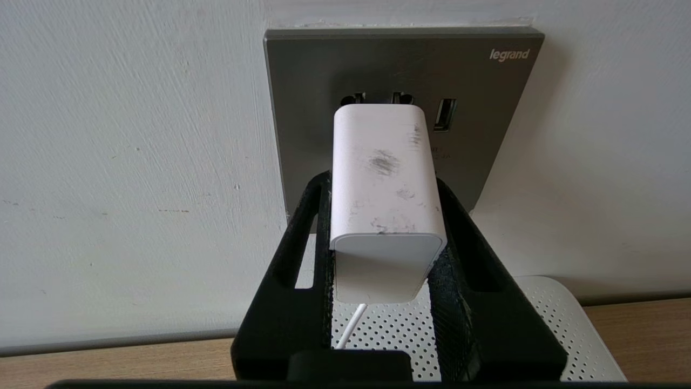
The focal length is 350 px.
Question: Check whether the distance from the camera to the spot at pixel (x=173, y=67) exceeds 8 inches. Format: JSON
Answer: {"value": false}

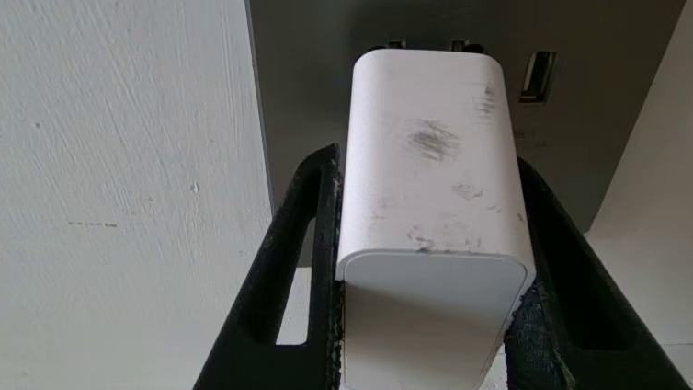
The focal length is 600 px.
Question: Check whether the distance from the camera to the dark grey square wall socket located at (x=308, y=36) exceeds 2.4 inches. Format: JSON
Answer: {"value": true}

